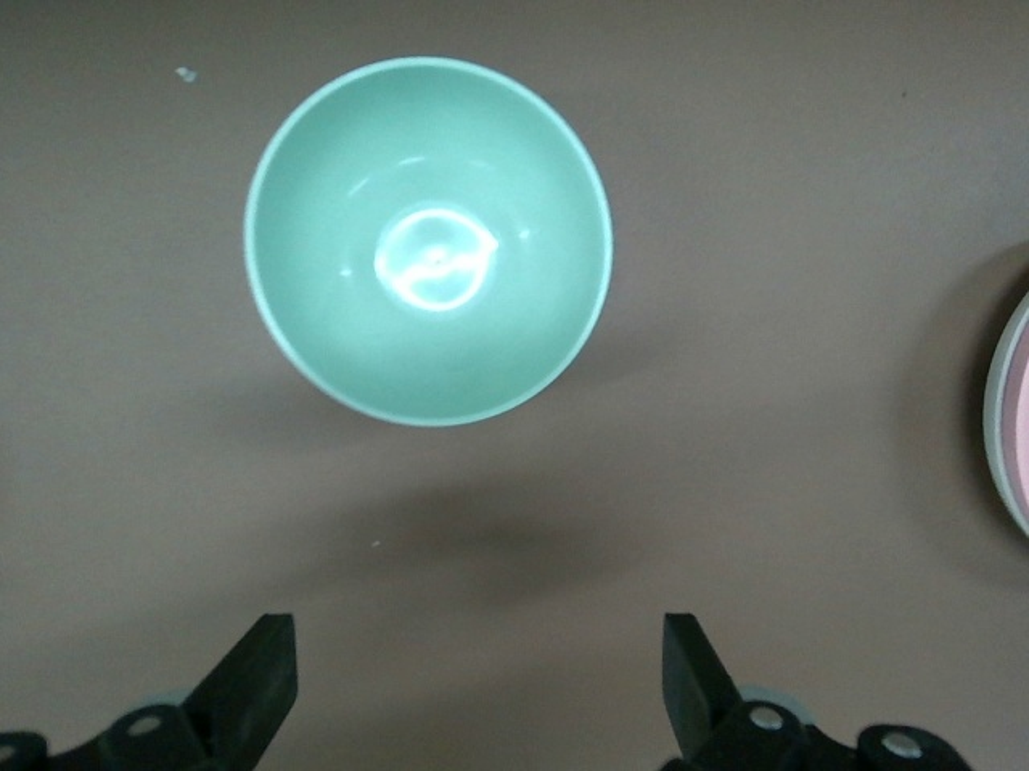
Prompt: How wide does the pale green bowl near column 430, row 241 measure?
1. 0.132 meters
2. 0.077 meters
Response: 1

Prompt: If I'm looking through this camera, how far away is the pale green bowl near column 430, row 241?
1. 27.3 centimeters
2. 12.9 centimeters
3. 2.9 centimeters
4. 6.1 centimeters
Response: 1

